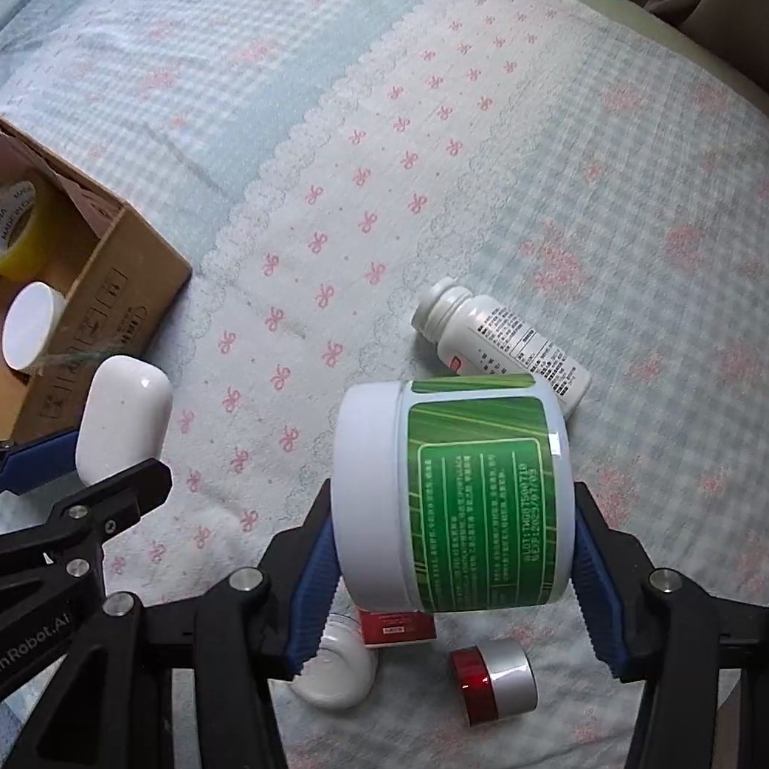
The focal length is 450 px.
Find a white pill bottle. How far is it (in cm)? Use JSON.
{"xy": [504, 345], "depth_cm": 24.8}
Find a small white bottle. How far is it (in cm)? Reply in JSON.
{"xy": [338, 674], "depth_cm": 20.6}
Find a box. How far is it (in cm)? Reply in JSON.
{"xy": [105, 308], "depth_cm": 21.2}
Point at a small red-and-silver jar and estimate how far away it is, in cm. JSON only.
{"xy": [494, 681], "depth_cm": 21.1}
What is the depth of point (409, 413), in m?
0.11
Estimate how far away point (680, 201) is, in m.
0.33
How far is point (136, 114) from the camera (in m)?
0.30
